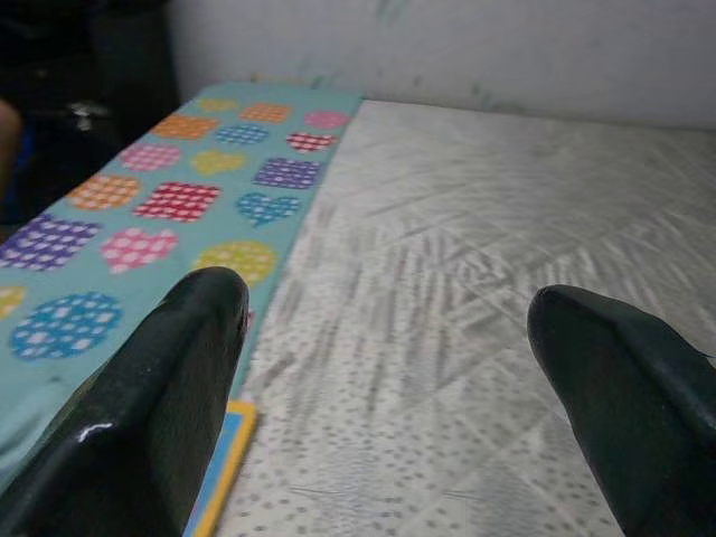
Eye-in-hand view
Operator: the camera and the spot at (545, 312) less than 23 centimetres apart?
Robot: Yep.
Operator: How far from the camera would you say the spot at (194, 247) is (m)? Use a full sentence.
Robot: The estimated depth of the spot at (194, 247) from the camera is 0.770 metres.
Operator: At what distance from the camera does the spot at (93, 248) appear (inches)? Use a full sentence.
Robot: Seen from the camera, the spot at (93, 248) lies at a depth of 29.5 inches.
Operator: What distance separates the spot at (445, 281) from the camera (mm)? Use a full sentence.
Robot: The estimated depth of the spot at (445, 281) from the camera is 738 millimetres.
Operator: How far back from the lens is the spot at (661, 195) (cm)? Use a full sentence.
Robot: Looking through the camera, the spot at (661, 195) is about 104.7 centimetres away.
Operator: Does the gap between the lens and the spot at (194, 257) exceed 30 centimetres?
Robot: Yep.
